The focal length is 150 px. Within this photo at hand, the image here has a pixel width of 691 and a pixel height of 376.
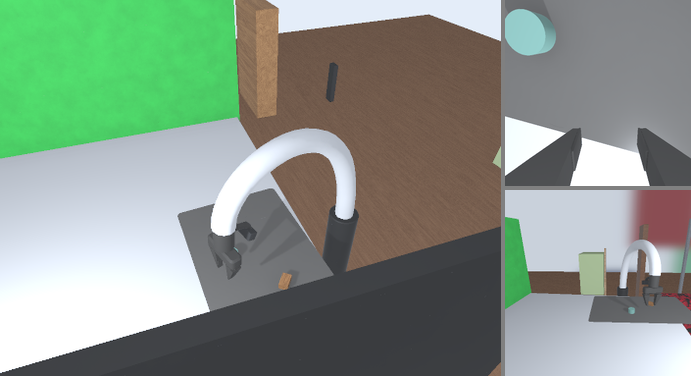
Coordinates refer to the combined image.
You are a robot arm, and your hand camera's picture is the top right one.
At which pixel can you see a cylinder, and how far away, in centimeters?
(529,32), 13.5 centimeters

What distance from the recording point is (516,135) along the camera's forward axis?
204 mm

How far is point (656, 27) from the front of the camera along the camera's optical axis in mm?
143

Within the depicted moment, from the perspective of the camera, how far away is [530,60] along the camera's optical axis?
0.551 feet

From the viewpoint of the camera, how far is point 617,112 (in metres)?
0.18

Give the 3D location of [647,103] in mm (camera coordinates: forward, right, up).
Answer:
(168, 56, -12)

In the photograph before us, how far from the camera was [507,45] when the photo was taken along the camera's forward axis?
166mm

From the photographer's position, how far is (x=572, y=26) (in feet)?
0.50

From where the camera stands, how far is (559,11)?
14.9 cm

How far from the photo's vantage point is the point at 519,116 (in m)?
0.19
